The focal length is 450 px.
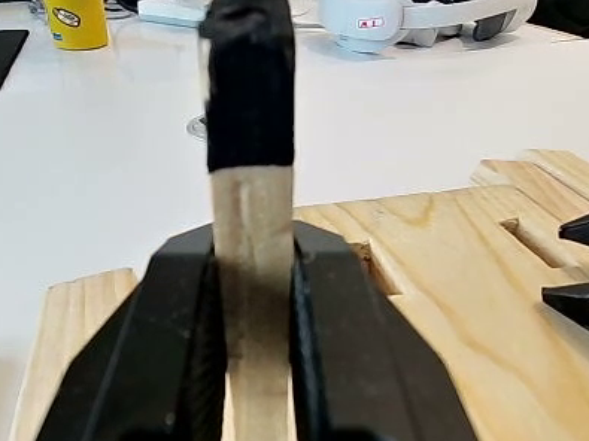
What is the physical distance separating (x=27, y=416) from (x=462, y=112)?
15.89 inches

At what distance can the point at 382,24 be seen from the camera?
21.29 inches

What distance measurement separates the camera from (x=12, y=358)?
0.17 metres

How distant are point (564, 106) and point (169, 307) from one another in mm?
477

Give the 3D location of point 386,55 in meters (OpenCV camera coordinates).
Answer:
(0.114, -0.205, 0.569)

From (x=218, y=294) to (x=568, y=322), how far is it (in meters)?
0.16

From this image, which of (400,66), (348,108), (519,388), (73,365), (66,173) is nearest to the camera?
(73,365)

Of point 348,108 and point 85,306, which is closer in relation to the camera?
point 85,306

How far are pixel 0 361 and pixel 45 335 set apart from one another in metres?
0.03

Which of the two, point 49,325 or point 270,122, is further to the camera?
point 49,325

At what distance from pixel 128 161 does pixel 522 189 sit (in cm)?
25.3

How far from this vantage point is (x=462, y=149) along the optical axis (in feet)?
1.17

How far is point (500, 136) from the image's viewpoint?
1.254 ft

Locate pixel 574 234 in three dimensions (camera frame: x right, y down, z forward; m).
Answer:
(0.120, 0.006, 0.208)

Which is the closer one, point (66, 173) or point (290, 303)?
point (290, 303)

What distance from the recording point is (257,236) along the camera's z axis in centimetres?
7.4

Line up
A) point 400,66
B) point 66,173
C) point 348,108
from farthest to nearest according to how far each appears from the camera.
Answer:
point 400,66, point 348,108, point 66,173

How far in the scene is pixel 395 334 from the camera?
0.220 ft

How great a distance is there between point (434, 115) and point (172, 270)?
15.06 inches

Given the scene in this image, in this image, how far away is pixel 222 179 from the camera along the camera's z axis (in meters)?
0.07

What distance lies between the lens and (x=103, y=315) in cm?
16.9

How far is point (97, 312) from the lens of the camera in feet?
0.56

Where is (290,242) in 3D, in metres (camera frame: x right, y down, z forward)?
(-0.001, 0.004, 0.075)
